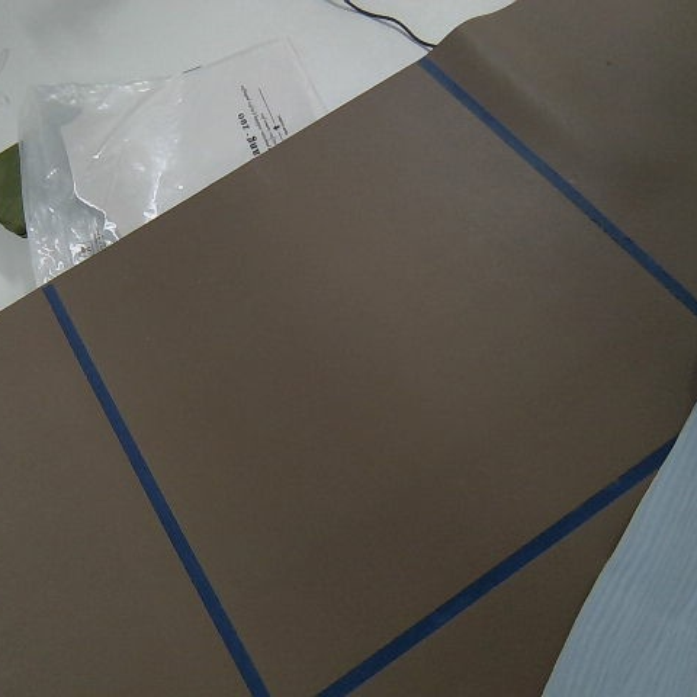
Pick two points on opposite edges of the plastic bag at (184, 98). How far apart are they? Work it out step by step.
Physical size ≈ 35.7 cm
Edge pixels: (23, 195), (283, 40)
Size in pixels = √((283 - 23)² + (195 - 40)²) = 303 px
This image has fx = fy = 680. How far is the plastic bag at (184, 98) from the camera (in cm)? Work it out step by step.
Distance = focal length × physical size / size in pixels = 680 × 35.7 / 303 = 80.1 cm
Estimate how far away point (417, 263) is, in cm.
54.1
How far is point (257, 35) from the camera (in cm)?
83.2
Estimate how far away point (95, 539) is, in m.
0.485
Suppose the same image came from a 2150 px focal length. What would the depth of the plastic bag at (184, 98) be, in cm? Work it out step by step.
Distance = focal length × physical size / size in pixels = 2150 × 35.7 / 303 = 253.3 cm
